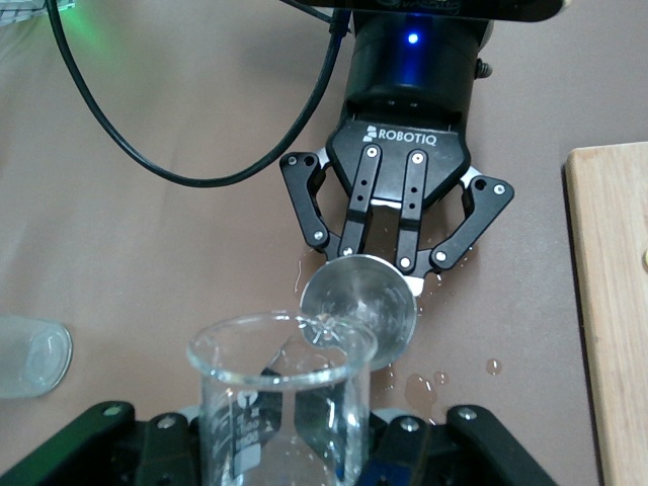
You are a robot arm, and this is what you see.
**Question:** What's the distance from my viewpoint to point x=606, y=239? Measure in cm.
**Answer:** 24.3 centimeters

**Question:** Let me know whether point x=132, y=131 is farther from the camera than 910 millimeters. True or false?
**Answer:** false

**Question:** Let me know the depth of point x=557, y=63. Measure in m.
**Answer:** 0.306 meters

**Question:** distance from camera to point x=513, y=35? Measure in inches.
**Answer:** 12.8 inches

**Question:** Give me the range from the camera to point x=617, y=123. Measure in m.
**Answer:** 0.279 meters

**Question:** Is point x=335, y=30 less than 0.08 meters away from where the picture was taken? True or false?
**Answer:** false

